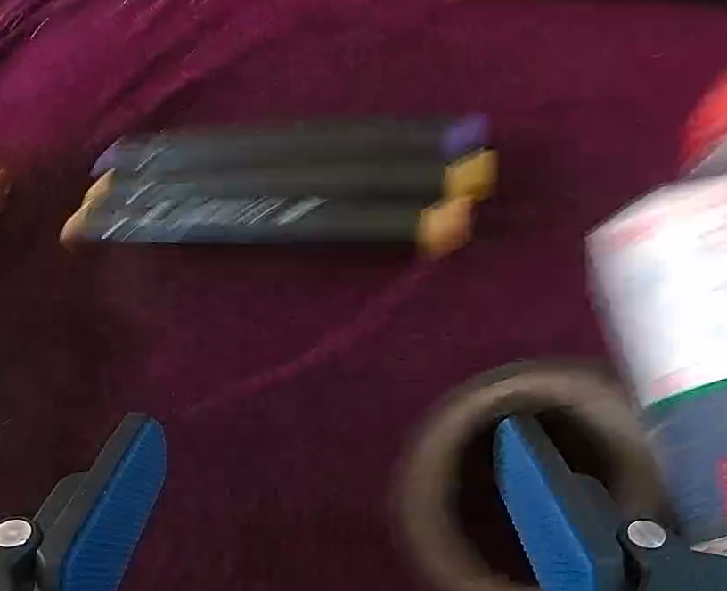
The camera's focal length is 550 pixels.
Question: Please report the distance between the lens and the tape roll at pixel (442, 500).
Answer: 4.9 in

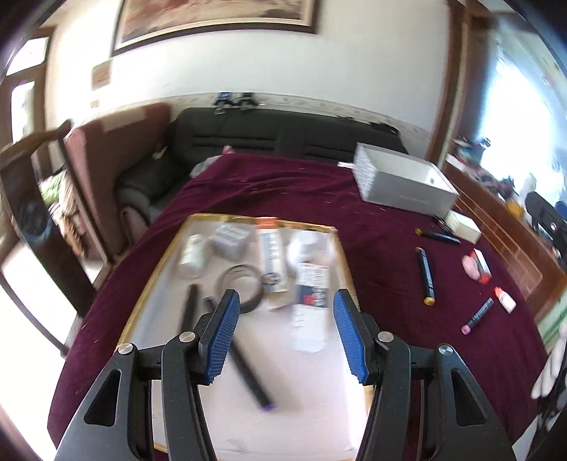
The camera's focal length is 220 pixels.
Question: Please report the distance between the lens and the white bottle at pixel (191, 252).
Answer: 10.5 in

